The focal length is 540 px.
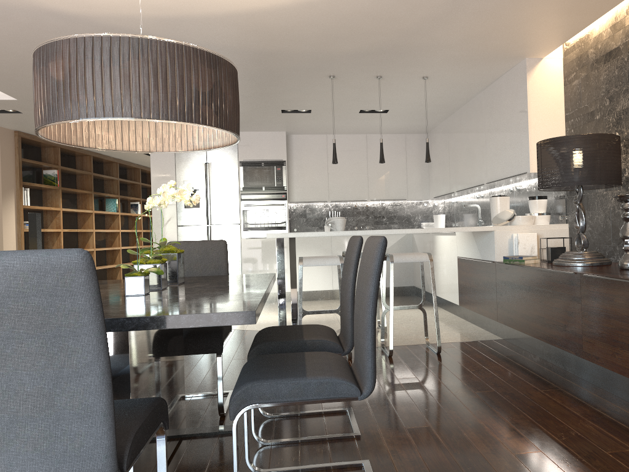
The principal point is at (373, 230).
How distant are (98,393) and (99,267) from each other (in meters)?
8.98

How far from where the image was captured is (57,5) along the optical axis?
3471 mm

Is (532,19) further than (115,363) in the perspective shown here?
Yes

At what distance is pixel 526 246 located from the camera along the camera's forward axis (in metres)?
4.70

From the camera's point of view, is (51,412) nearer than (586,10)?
Yes

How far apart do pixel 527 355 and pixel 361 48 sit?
2790 mm

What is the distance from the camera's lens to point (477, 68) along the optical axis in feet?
16.8

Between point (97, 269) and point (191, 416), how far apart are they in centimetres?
780

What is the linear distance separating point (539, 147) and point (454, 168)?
305 centimetres

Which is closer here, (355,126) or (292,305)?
(292,305)

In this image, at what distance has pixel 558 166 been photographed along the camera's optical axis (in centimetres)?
387

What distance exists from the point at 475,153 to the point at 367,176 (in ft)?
7.92

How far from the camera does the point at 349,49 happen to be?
14.7 feet

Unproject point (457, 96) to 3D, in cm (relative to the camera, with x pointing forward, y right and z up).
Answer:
(618, 96, 153)

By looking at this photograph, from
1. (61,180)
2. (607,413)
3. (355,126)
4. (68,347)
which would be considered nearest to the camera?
(68,347)

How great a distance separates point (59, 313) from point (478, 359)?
3312mm

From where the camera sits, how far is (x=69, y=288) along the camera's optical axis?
47.5 inches

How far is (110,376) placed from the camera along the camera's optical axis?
1.27 meters

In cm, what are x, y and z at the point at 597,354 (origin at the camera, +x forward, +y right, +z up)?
(319, 132, -73)

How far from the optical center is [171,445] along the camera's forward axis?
7.95 ft

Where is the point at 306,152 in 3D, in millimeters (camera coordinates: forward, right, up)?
(8205, -1018, 1182)

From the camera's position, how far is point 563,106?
489 cm

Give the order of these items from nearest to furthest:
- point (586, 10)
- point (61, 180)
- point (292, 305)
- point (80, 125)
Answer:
point (80, 125) → point (586, 10) → point (292, 305) → point (61, 180)
